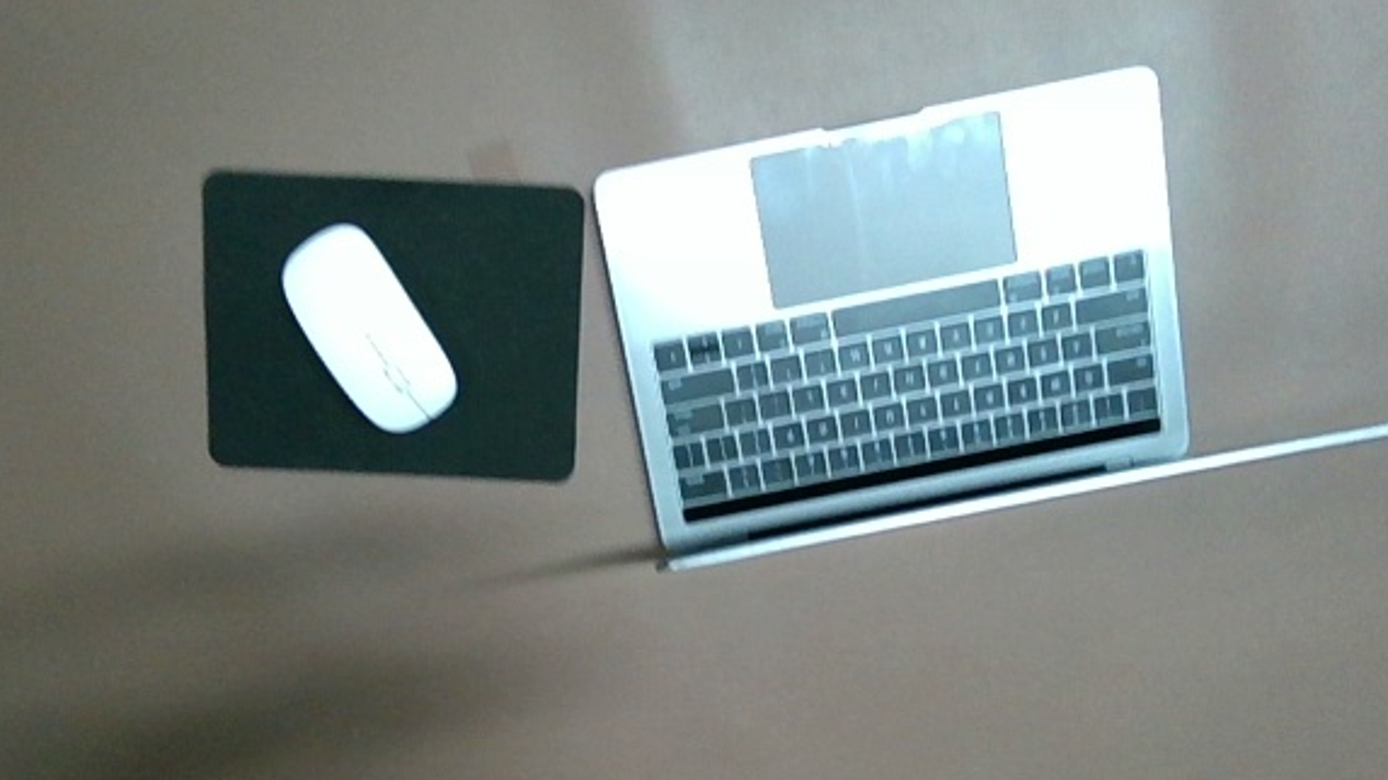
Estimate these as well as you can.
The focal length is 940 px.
- Width across the laptop, please.
- around 0.208 m
- Whats the length of the laptop
- around 0.302 m
- From the camera, how far is the laptop?
- around 0.509 m
